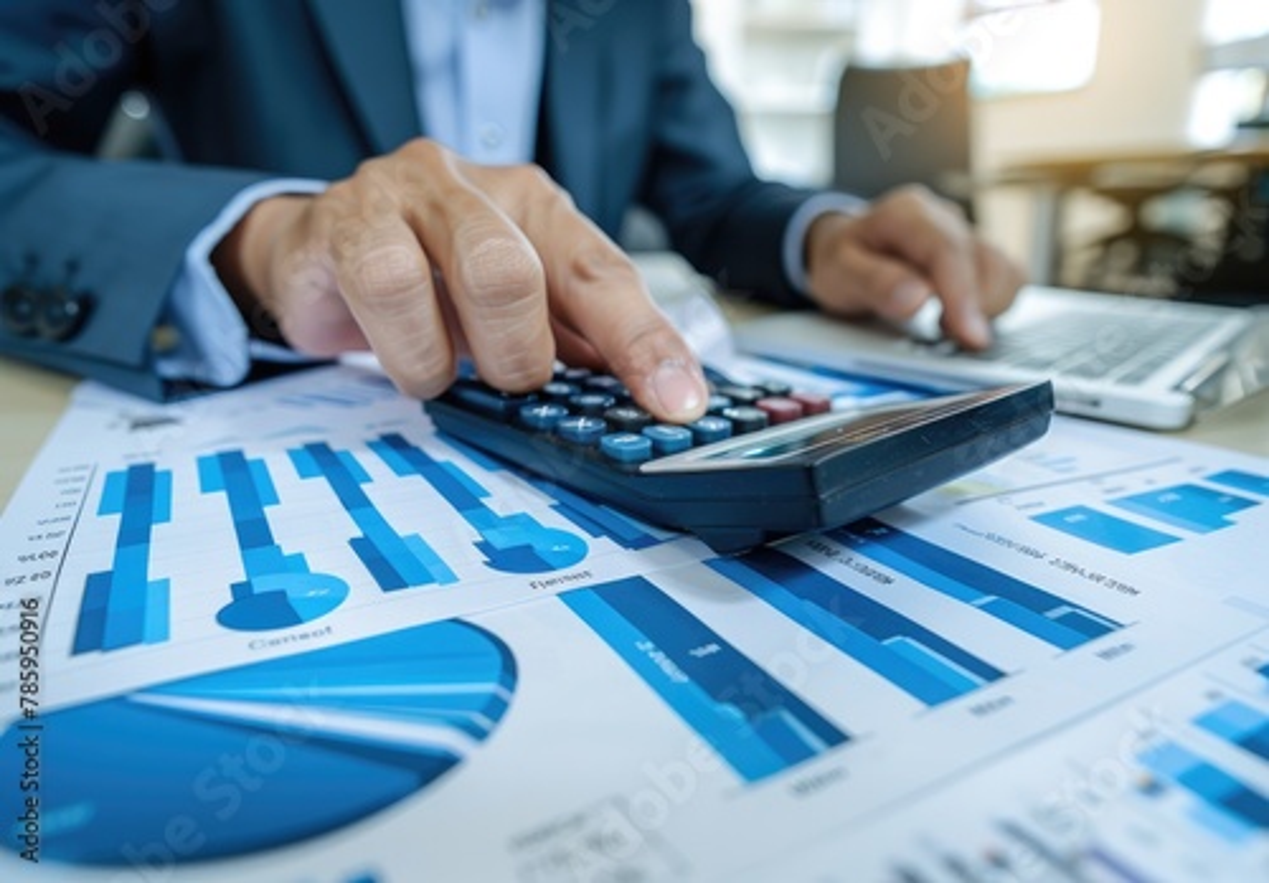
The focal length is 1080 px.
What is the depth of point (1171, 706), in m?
0.207
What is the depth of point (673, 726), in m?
0.202
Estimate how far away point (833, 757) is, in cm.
19.5
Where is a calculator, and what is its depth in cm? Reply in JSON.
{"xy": [739, 450], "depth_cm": 28.6}
